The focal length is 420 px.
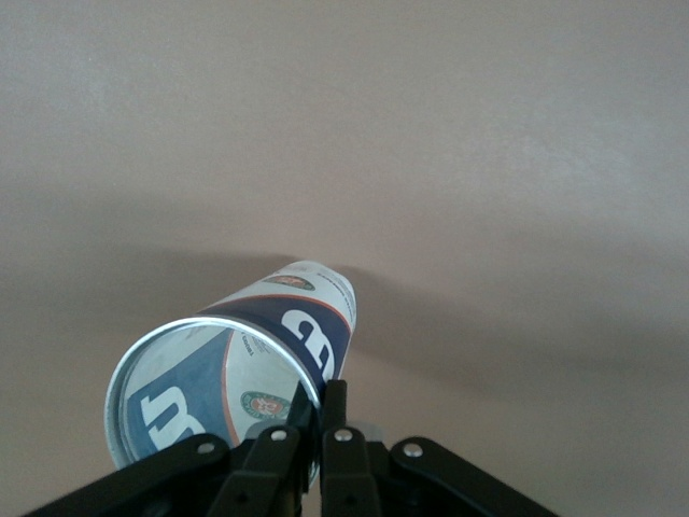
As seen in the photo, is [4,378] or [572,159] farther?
[4,378]

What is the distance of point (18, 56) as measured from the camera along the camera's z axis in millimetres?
333

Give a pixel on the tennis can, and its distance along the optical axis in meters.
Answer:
(233,372), 0.202 meters

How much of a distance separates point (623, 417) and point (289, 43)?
466 mm

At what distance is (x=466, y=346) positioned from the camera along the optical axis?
0.391 m

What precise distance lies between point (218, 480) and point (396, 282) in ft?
0.928

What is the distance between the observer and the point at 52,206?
357 mm

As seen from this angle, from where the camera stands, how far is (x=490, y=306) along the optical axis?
15.10 inches

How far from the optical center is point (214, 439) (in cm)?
11.7

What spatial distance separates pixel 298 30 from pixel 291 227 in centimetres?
15.9

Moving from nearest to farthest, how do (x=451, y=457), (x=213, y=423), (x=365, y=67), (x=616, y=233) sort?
(x=451, y=457), (x=213, y=423), (x=365, y=67), (x=616, y=233)

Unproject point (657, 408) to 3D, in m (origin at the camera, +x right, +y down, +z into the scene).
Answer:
(0.305, 0.144, 0.408)

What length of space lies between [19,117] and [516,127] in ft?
1.358

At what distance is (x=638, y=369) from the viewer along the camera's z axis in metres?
0.399

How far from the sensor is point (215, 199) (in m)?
0.359

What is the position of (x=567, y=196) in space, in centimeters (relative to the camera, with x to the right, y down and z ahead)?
(19.3, -5.8, 36.4)

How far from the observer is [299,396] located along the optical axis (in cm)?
14.7

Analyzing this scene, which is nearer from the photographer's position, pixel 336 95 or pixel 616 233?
pixel 336 95
